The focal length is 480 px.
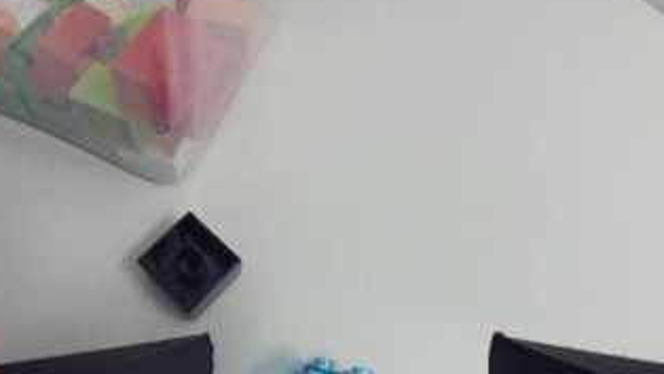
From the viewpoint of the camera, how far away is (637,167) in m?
0.296

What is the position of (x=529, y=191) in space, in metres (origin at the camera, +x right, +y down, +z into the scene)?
(0.115, 0.001, 0.265)

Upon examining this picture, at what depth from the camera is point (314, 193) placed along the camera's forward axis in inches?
9.36

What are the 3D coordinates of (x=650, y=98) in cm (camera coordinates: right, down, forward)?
(26.6, -8.0, 33.8)

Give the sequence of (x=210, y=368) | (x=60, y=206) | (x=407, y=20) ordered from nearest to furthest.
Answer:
(x=210, y=368) → (x=60, y=206) → (x=407, y=20)

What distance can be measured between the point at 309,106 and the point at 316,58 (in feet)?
0.119

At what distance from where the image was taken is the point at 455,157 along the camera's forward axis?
264 millimetres

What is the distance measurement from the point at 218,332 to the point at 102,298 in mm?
56

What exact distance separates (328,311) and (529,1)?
0.301 meters

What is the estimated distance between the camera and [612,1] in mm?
393

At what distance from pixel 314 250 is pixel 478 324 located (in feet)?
0.293

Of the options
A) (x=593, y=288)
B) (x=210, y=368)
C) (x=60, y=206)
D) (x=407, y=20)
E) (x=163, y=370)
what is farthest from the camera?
(x=407, y=20)

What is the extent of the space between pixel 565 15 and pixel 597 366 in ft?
1.227

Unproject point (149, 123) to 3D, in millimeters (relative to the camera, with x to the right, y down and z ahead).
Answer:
(-67, -24, 167)

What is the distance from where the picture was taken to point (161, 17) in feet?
0.362

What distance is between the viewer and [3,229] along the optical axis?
0.198 meters

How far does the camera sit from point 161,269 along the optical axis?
0.625 feet

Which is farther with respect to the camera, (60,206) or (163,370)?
(60,206)

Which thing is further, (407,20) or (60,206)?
(407,20)

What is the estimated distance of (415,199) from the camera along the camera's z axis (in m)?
0.247

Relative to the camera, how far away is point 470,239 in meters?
0.243

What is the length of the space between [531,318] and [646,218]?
12.9 cm

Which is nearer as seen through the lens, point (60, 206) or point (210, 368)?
point (210, 368)
